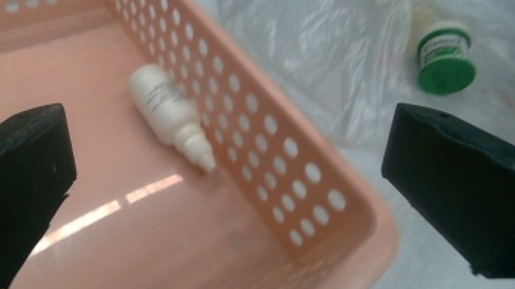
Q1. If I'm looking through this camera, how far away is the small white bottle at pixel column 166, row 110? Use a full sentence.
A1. The small white bottle at pixel column 166, row 110 has a depth from the camera of 20.0 cm.

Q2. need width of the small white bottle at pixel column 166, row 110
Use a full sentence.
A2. The width of the small white bottle at pixel column 166, row 110 is 2.9 cm.

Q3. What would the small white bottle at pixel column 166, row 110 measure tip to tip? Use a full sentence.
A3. The real-world length of the small white bottle at pixel column 166, row 110 comes to approximately 8.0 cm.

